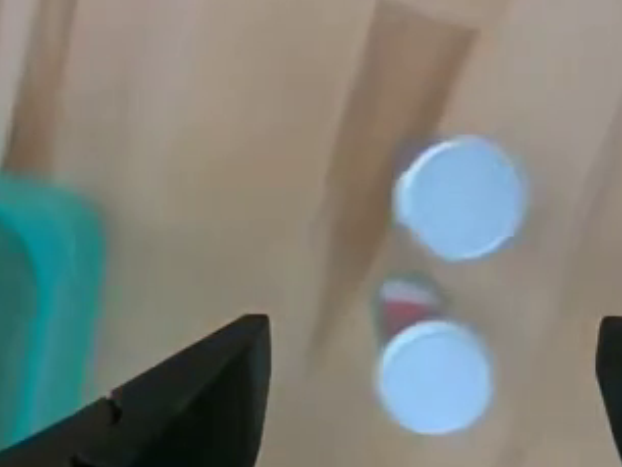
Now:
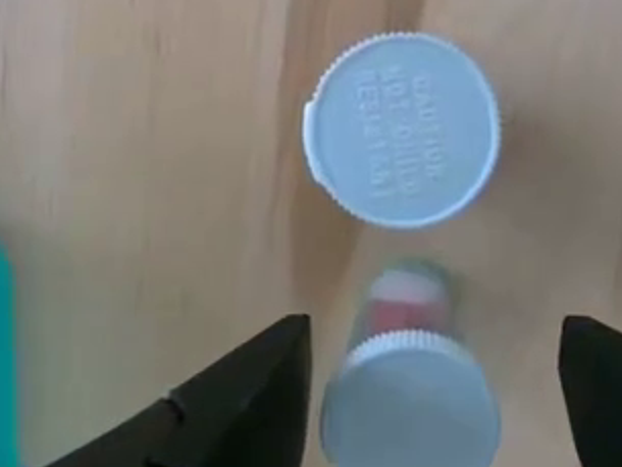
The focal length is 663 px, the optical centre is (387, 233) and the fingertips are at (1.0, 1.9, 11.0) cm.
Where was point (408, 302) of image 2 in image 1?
[414, 302]
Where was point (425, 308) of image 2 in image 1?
[425, 307]
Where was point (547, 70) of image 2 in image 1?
[525, 144]
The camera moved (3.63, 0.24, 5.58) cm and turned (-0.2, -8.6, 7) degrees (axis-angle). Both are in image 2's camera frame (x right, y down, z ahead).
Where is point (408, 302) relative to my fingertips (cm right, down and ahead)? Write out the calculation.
In image 1: (414, 302)
Lens distortion: small
Without the rotation = (414, 302) rotated by (0.2, 8.6, -7) degrees = (523, 291)
Parallax in x = 523 - 408 = 115 px
Pixels from centre = 523 - 387 = 136 px
Depth = (focal length * move right - pixels from centre * move ahead) / parallax = (663 * 3.63 - 136 * 5.58) / 115 = (2406.69 - 758.88) / 115 = 1647.81 / 115 = 14.3 cm
Right of the camera = (x - centre x) * depth / focal length = (408 - 387) * 14.3 / 663 = 0.5 cm
Down from the camera = (y - centre y) * depth / focal length = (302 - 233) * 14.3 / 663 = 1.5 cm
From the fingertips = (right, down, depth) - fingertips = (0.5, 1.5, 14.3) - (1.0, 1.9, 11.0) = (-0.5, -0.4, 3.3) cm
Between the fingers? no
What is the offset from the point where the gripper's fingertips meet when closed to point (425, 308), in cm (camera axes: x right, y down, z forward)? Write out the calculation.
In image 1: (425, 307)
Lens distortion: small
Without the rotation = (425, 307) rotated by (0.2, 8.6, -7) degrees = (535, 295)
Parallax in x = 535 - 425 = 110 px
Pixels from centre = 535 - 387 = 148 px
Depth = (focal length * move right - pixels from centre * move ahead) / parallax = (663 * 3.63 - 148 * 5.58) / 110 = (2406.69 - 825.84) / 110 = 1580.85 / 110 = 14.4 cm
Right of the camera = (x - centre x) * depth / focal length = (425 - 387) * 14.4 / 663 = 0.8 cm
Down from the camera = (y - centre y) * depth / focal length = (308 - 233) * 14.4 / 663 = 1.6 cm
From the fingertips = (right, down, depth) - fingertips = (0.8, 1.6, 14.4) - (1.0, 1.9, 11.0) = (-0.2, -0.3, 3.4) cm
Between the fingers? no
